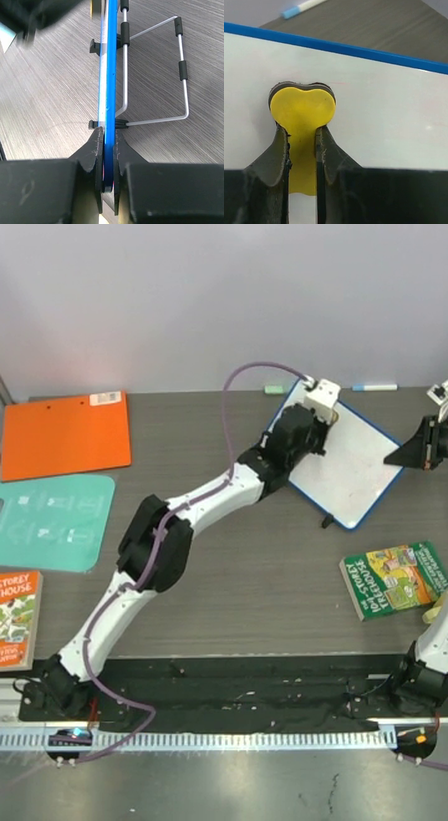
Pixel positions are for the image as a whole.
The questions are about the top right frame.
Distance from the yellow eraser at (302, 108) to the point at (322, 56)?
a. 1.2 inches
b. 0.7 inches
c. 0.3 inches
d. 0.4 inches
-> a. 1.2 inches
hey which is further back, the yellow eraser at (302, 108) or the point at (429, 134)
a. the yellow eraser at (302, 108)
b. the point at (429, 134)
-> b. the point at (429, 134)
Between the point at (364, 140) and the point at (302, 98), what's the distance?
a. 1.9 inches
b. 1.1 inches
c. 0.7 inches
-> a. 1.9 inches
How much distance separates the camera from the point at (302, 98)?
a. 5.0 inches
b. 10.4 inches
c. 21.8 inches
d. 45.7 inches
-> a. 5.0 inches
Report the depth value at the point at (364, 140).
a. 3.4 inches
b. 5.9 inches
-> b. 5.9 inches
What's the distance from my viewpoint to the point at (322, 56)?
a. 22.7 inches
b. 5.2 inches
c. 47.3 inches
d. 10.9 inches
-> b. 5.2 inches
